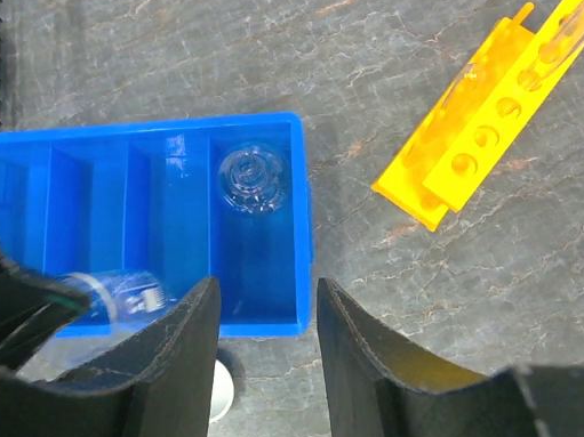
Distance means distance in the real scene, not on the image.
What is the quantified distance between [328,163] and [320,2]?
19.4 cm

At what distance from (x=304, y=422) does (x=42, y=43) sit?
53.4cm

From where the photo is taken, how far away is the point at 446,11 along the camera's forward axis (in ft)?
1.662

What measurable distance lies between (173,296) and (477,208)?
1.076 ft

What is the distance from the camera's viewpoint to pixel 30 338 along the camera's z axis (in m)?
0.242

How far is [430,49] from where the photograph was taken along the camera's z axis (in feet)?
1.639

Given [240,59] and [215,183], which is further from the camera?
[240,59]

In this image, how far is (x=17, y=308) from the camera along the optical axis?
0.751ft

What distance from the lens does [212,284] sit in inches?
5.30

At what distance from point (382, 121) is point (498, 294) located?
0.214 m

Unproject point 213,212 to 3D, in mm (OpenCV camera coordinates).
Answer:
(-76, -5, 427)

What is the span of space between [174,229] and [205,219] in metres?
0.035

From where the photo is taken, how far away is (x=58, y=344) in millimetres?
467

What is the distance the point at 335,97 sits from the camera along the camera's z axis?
49.7cm

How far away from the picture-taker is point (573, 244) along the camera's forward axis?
453 millimetres

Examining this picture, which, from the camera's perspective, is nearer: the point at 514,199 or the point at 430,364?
the point at 430,364

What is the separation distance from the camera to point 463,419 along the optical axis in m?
0.044

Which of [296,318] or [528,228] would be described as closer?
[296,318]

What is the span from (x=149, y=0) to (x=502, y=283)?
51.2 centimetres

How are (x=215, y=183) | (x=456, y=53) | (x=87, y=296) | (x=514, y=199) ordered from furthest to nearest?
(x=456, y=53) > (x=514, y=199) > (x=215, y=183) > (x=87, y=296)

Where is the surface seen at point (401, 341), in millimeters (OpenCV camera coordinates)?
(22, 25, 92)

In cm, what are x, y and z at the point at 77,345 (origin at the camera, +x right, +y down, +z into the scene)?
(-23.0, 13.6, 46.5)

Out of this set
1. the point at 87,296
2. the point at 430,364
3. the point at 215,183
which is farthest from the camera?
the point at 215,183
